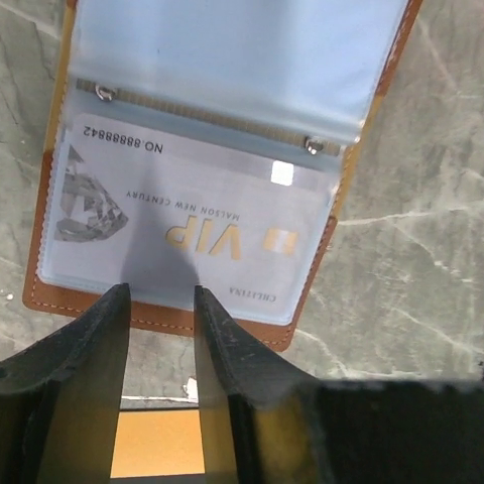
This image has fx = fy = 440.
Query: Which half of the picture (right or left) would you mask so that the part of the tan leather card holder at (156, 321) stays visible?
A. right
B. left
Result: A
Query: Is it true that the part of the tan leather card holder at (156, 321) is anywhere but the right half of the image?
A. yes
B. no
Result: A
